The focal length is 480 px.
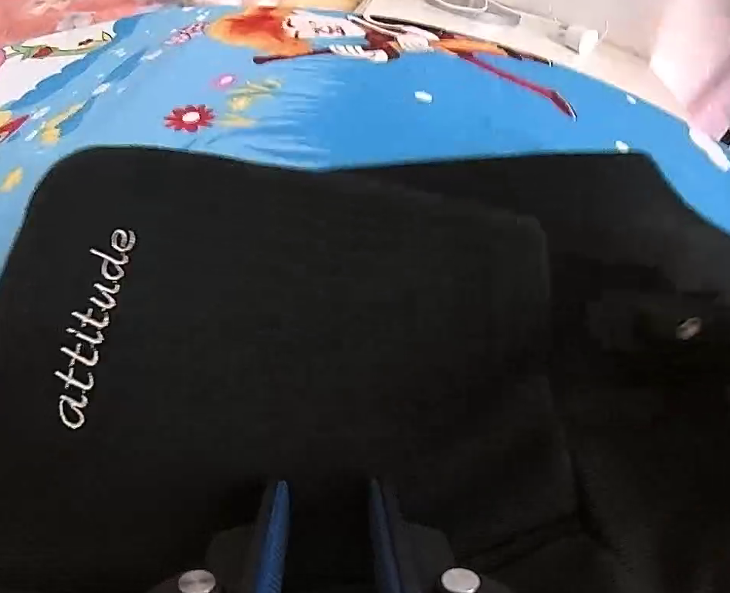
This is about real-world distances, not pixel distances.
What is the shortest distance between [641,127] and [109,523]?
487mm

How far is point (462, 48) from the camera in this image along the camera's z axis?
1.322ft

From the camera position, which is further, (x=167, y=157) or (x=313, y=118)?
(x=313, y=118)

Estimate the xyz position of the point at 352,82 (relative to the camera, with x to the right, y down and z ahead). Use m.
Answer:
(-0.007, -0.155, 0.320)

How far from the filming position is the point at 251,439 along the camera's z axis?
113 millimetres

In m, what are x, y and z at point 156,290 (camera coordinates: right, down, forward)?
(-0.058, -0.003, 0.126)

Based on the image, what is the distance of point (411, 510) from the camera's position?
111 millimetres

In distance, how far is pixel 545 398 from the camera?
0.444ft

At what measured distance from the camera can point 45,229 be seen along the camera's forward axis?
125mm

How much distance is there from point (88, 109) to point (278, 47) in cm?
15.9

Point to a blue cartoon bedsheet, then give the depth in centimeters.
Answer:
[408, 102], 30.9 centimeters

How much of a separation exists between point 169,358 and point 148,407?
0.56 inches

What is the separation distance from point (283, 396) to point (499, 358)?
2.57 inches

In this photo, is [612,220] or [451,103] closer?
[612,220]

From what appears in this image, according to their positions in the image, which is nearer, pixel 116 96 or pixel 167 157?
pixel 167 157

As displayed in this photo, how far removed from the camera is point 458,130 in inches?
11.57

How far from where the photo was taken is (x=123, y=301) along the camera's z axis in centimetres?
12.2

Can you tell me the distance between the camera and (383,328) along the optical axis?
5.36 inches
